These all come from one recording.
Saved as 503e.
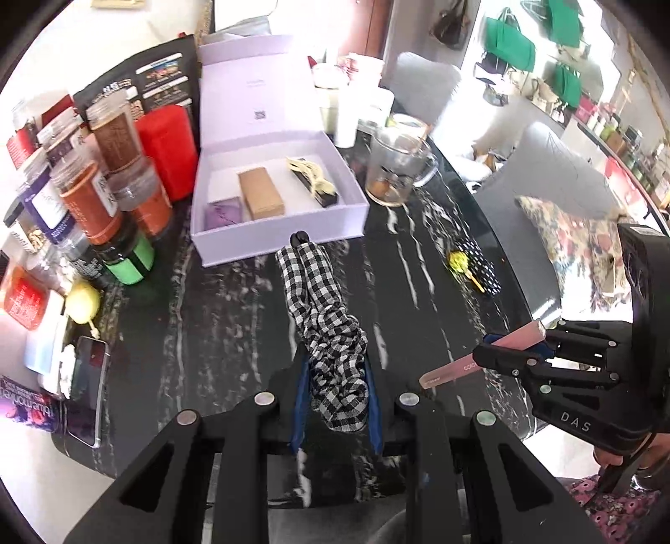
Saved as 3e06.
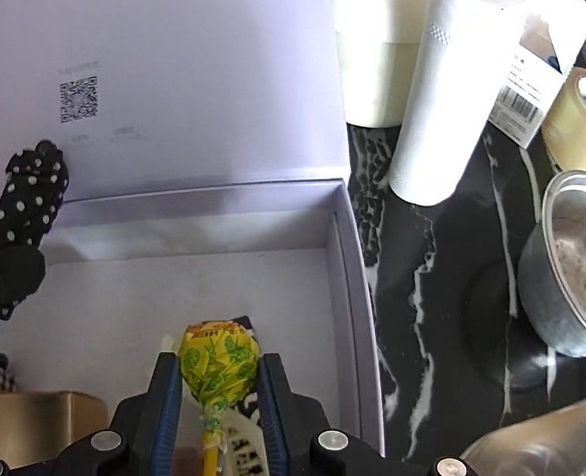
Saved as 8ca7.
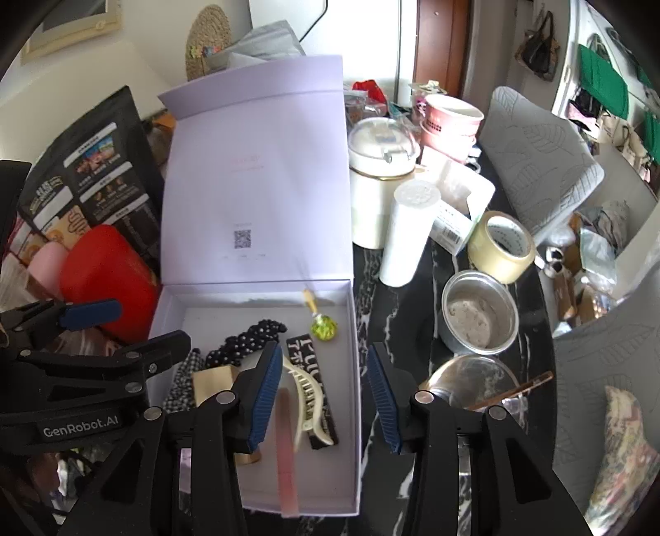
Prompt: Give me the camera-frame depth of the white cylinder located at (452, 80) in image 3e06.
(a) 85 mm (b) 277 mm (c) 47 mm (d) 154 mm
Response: d

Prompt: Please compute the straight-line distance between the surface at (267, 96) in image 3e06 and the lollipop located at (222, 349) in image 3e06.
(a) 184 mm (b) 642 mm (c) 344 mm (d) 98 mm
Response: d

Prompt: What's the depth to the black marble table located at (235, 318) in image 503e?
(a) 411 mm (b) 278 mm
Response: b

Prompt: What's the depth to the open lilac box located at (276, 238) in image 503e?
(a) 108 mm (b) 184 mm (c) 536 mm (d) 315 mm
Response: d

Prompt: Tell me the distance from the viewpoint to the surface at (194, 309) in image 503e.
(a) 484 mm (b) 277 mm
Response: b

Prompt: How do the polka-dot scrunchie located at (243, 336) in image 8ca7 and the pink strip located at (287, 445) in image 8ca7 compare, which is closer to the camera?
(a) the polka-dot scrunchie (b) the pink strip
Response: b

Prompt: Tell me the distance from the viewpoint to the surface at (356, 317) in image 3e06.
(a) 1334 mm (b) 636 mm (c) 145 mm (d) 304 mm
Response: c

